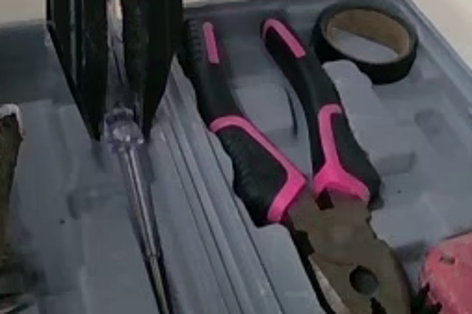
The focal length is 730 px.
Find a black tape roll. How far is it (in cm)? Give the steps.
Pixel: (372, 23)
Edges: (318, 19), (413, 60)
Size in pixels = sqrt((413 - 318)^2 + (60 - 19)^2) = 103 px
Physical size: about 4.4 cm
Depth = focal length * physical size / size in pixels = 730 * 4.4 / 103 = 31.2 cm
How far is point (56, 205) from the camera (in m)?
0.240
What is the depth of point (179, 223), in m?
0.234
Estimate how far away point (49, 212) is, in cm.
23.8
